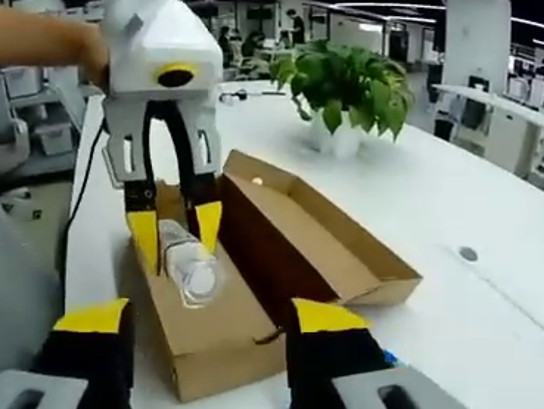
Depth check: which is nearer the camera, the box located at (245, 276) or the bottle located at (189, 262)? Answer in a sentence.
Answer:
The bottle is closer to the camera.
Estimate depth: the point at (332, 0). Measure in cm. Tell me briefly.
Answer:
Looks like 525.6cm.
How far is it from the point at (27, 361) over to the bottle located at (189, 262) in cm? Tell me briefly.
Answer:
25.3cm or so.
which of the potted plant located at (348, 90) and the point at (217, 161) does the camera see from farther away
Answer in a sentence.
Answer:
The potted plant located at (348, 90) is the more distant one.
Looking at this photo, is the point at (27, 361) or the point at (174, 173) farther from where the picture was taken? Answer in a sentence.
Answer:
The point at (174, 173) is farther.
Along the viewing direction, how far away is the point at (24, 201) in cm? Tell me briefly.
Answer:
Looks like 163.0cm.
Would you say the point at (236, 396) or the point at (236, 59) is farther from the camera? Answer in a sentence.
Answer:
The point at (236, 59) is the more distant one.
